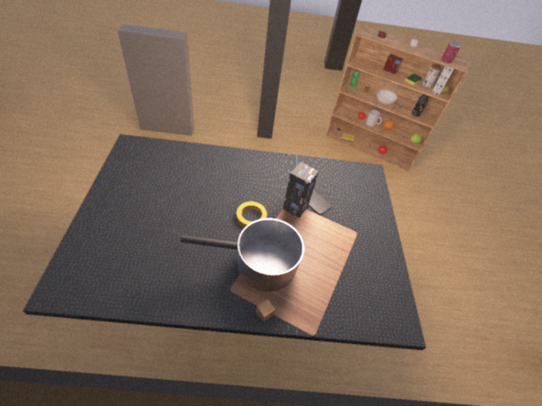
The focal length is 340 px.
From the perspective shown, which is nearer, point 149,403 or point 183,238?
point 149,403

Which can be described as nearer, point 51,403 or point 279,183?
point 51,403

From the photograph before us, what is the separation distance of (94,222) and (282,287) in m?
0.666

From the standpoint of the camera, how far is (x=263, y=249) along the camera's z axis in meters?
1.132

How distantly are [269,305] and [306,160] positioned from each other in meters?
0.701

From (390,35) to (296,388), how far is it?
2.293m

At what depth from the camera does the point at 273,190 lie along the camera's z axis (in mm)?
1319

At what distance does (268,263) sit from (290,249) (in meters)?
0.092

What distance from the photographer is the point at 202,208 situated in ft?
4.018

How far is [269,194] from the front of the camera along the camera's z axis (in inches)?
51.29

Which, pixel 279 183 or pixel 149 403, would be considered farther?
pixel 279 183

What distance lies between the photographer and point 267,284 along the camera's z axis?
1.002 m

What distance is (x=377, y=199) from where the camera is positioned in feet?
4.431

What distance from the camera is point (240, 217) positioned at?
3.890ft

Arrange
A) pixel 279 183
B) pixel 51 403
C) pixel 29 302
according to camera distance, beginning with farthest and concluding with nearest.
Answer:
pixel 279 183 → pixel 29 302 → pixel 51 403

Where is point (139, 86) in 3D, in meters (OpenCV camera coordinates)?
(-0.959, -0.848, 2.456)

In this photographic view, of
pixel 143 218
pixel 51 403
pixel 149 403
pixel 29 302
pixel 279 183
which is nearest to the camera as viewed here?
pixel 149 403

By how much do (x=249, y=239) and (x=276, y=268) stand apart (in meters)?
0.130

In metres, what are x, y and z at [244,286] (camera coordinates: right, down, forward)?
(-0.083, 0.258, 1.044)

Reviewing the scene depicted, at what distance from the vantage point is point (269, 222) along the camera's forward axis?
1089 millimetres

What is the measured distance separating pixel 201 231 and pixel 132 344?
3.077 ft

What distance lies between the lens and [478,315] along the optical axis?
2012mm

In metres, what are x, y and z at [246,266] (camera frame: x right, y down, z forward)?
(-0.069, 0.182, 0.971)
